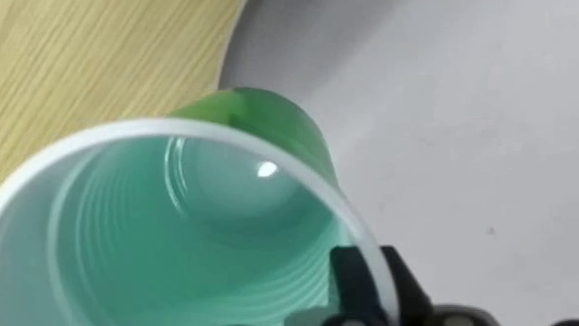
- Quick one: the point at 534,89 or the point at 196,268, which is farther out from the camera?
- The point at 534,89 lies farther out.
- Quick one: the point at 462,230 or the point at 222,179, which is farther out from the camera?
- The point at 462,230 lies farther out.
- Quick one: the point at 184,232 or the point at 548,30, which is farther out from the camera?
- The point at 548,30 lies farther out.
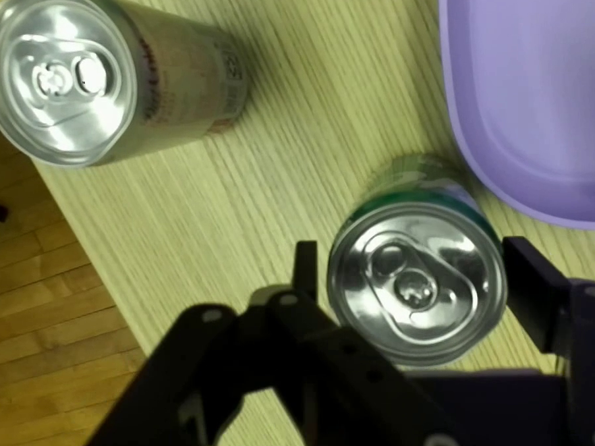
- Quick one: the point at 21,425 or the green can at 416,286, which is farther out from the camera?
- The point at 21,425 lies farther out.
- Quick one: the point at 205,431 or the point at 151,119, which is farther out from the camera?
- The point at 151,119 lies farther out.
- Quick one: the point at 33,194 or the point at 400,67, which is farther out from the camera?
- The point at 33,194 lies farther out.
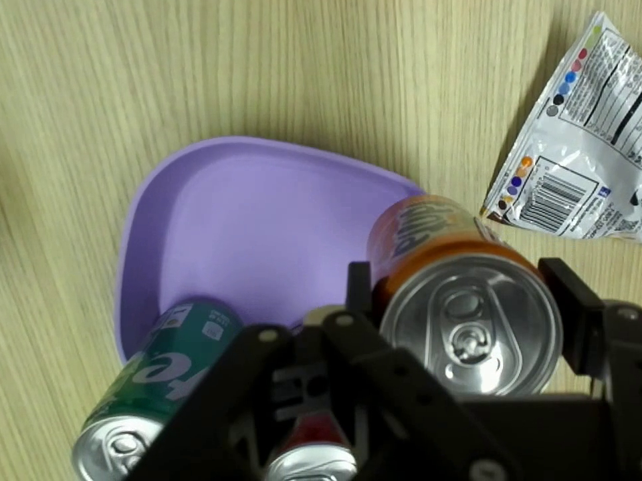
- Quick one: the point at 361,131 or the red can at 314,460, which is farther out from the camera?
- The point at 361,131 lies farther out.
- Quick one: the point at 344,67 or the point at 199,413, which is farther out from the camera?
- The point at 344,67 lies farther out.
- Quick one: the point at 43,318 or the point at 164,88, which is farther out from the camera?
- The point at 43,318 lies farther out.
